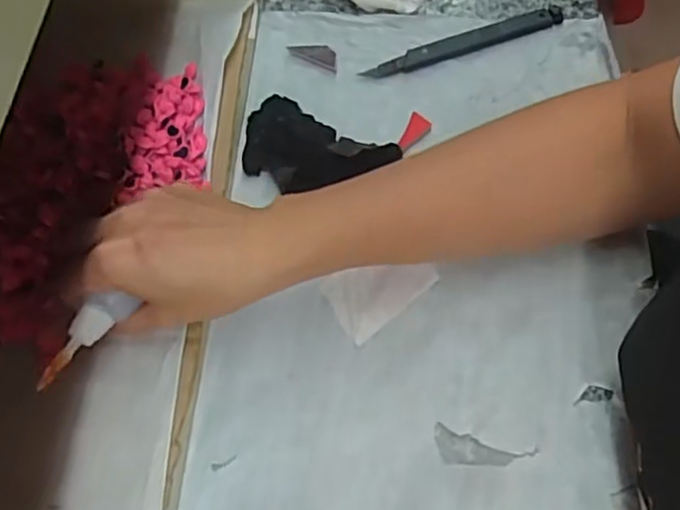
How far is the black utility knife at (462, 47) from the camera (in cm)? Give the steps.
Edges: (363, 75), (562, 12)
Physical span across the line of sight ≈ 14.7 cm
Apparent span = √((562 − 363)² + (75 − 12)²) = 209 px
Focal length ≈ 690 px
Distance from the camera = focal length × physical span ÷ apparent span = 690 × 14.7 ÷ 209 = 48.5 cm
